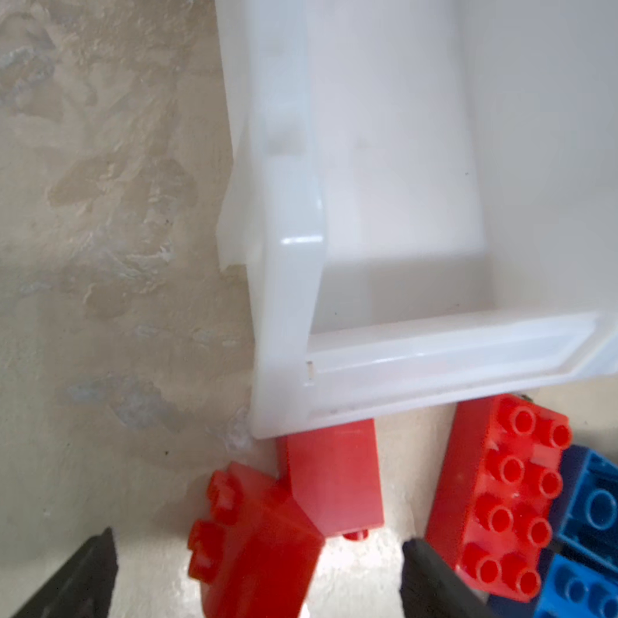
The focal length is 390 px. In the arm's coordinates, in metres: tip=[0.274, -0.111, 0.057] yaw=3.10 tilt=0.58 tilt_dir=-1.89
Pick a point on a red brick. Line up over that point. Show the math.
Red brick: at (251, 582)
Where the gripper would land: (252, 552)
Gap right in the picture ≈ -0.001 m
Gap up in the picture ≈ -0.008 m
Picture right, in the arm's axes = (cos(yaw), sin(yaw)) = (cos(3.10), sin(3.10)) = (-0.999, 0.042)
Picture up, in the arm's axes = (-sin(yaw), cos(yaw)) = (-0.042, -0.999)
Move = gap right · picture right + gap up · picture up = -0.001 · (-0.999, 0.042) + (-0.008) · (-0.042, -0.999) = (0.001, 0.008) m
Goal = tip + move = (0.274, -0.111) + (0.001, 0.008) = (0.275, -0.103) m
Length of the move = √(0.001² + 0.008²) = 0.008 m
Lined up before moving (within 0.02 m)? 0.008 < 0.02, so yes
